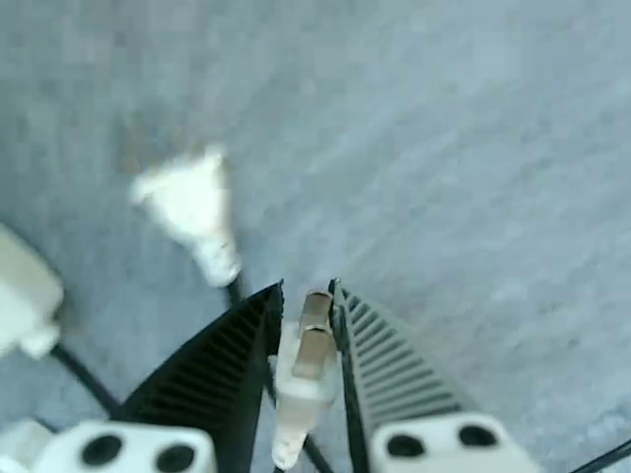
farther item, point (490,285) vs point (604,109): point (490,285)
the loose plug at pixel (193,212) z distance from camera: 12 centimeters
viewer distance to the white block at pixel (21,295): 13 centimeters
